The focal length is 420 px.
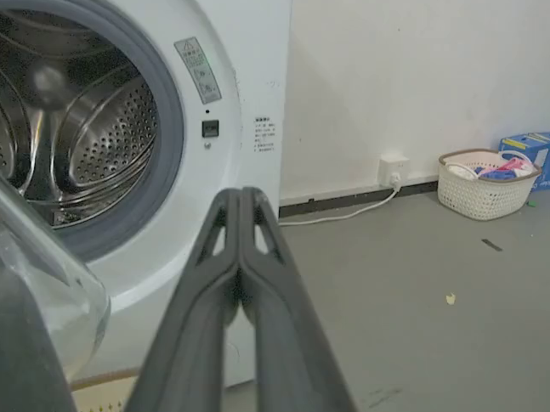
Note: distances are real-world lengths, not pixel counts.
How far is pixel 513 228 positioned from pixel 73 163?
125.3 cm

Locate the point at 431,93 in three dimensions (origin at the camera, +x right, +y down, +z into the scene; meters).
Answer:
(0.488, -0.356, 1.309)

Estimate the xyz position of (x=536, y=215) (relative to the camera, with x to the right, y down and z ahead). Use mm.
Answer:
(852, 30, 1397)

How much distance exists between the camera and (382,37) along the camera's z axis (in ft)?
3.773

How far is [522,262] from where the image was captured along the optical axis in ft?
3.795

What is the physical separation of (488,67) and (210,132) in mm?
1190

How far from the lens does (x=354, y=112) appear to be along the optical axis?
123.1 centimetres

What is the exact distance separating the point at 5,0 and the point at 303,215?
103.5 centimetres

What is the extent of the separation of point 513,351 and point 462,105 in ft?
2.690

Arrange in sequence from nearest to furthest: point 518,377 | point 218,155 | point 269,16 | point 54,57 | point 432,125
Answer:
1. point 269,16
2. point 218,155
3. point 54,57
4. point 518,377
5. point 432,125

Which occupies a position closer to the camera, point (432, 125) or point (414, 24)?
point (414, 24)

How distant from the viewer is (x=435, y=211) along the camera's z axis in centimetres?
138.5

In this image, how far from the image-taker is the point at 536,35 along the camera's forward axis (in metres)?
1.365

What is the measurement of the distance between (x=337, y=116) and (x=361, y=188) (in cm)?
27.6

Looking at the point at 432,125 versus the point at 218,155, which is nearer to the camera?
the point at 218,155

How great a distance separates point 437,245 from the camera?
1.210 metres

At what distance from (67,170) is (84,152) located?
5.1 centimetres

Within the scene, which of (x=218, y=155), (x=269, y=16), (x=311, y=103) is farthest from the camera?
(x=311, y=103)

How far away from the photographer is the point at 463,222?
133.2 centimetres

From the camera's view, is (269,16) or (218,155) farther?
(218,155)

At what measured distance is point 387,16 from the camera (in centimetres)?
112.6

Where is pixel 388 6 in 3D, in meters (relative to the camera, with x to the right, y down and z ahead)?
(0.308, -0.547, 1.113)

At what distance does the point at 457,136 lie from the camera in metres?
1.438
